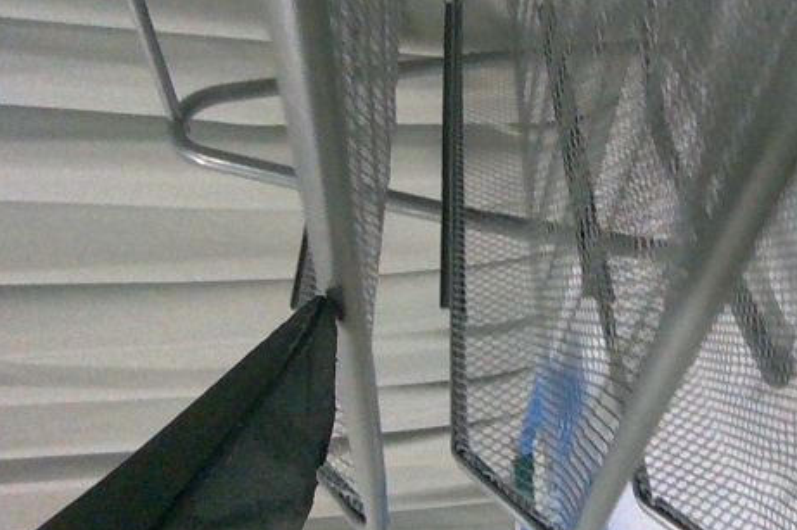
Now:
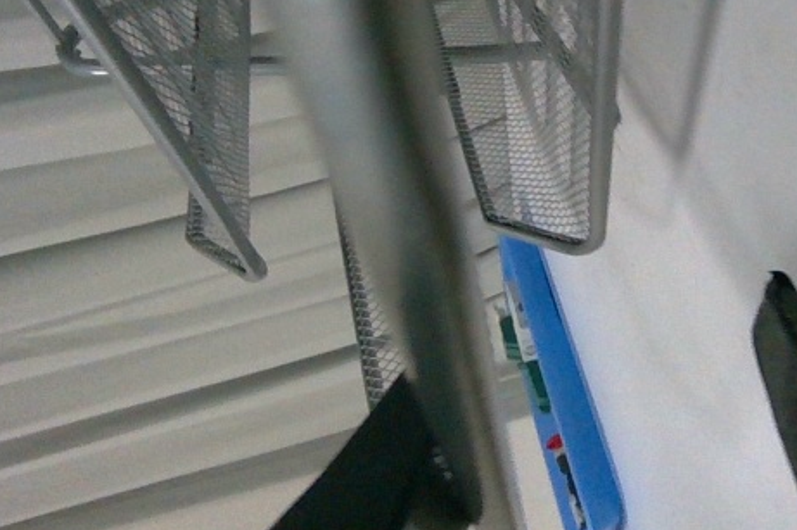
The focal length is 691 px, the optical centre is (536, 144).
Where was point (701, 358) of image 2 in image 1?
out of view
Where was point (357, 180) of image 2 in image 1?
moved
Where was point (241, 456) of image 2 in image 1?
hidden
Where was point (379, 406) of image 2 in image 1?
on the gripper
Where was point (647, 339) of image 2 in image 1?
out of view
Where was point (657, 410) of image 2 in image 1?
out of view
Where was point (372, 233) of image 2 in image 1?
moved
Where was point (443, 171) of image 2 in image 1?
on the gripper
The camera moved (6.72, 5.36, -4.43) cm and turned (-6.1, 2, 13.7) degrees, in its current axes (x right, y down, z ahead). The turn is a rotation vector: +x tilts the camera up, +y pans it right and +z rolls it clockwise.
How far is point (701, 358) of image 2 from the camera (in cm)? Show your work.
In image 1: out of view, so can't triangulate
Estimated depth ≈ 28.6 cm
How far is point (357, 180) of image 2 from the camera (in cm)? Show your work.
In image 1: it moved, so can't triangulate
Estimated depth ≈ 6.1 cm
